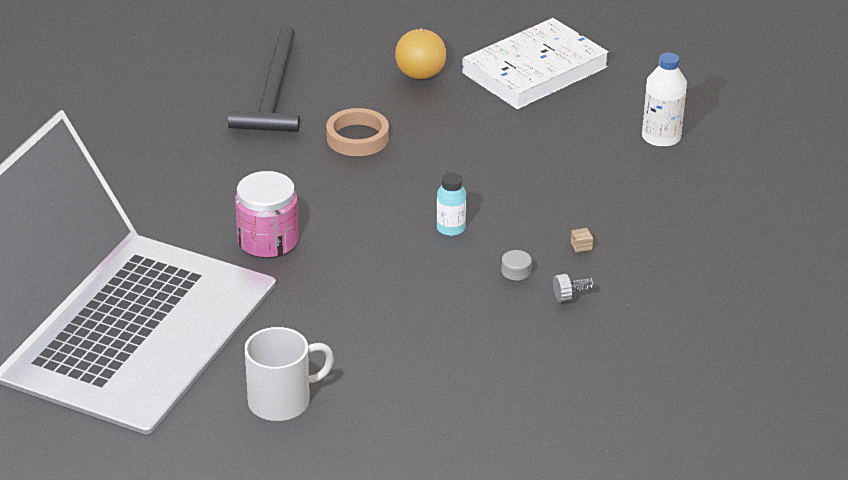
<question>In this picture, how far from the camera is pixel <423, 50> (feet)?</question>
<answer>10.5</answer>
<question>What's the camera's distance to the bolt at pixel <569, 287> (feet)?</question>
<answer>9.1</answer>
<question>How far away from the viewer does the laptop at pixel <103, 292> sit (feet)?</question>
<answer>9.1</answer>
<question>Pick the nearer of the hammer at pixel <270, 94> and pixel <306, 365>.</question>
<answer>pixel <306, 365></answer>
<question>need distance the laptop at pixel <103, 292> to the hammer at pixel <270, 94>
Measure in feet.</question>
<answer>1.7</answer>
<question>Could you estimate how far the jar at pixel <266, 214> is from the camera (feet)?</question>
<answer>9.3</answer>
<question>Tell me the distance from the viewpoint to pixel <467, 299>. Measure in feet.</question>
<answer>9.2</answer>
